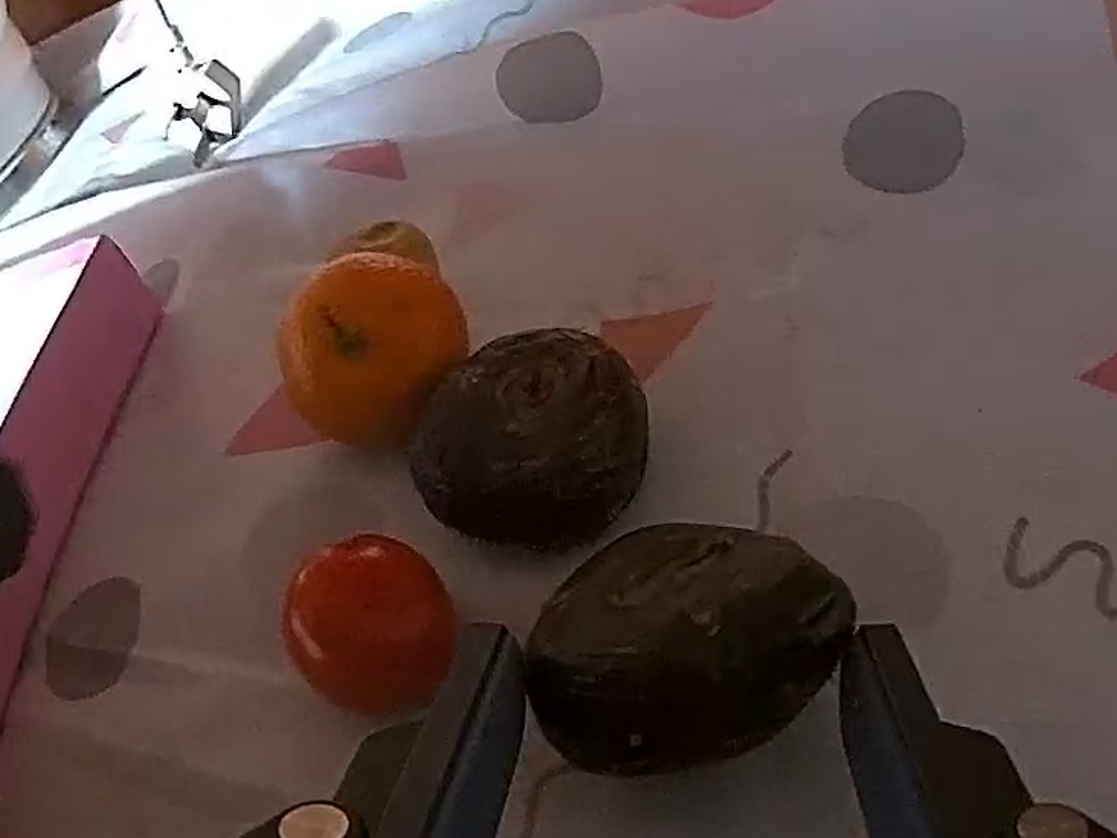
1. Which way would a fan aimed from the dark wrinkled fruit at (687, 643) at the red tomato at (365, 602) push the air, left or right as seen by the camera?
Left.
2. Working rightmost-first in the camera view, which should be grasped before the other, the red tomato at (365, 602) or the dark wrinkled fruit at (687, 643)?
The dark wrinkled fruit.
